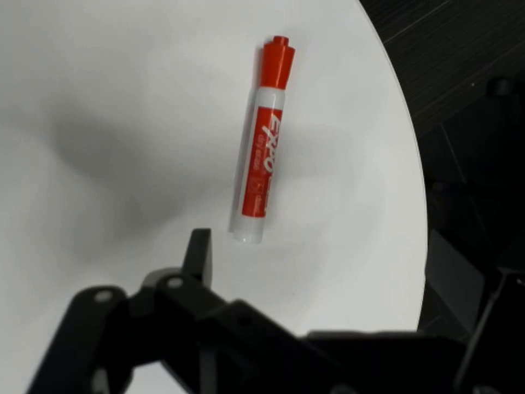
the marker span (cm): 11.9
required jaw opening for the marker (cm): 1.6
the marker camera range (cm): 22.2
